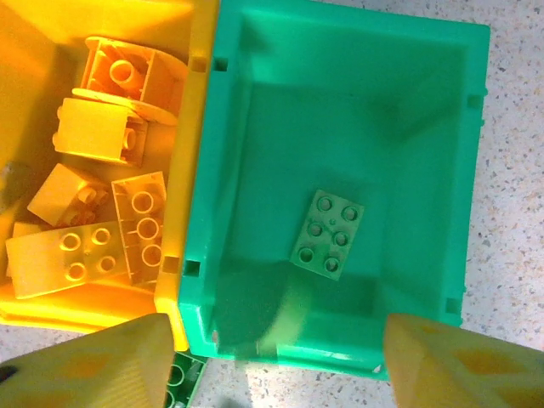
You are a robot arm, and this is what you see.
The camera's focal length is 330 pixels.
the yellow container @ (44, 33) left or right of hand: left
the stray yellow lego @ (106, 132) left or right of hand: left
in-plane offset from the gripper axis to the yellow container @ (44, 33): 13.1 cm left, 7.8 cm up
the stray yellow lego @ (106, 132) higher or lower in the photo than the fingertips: higher
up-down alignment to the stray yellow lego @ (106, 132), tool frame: 2.7 cm up
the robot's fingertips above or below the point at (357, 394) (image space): above
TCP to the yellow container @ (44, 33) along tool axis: 14.1 cm
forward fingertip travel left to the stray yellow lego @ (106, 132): 12.0 cm
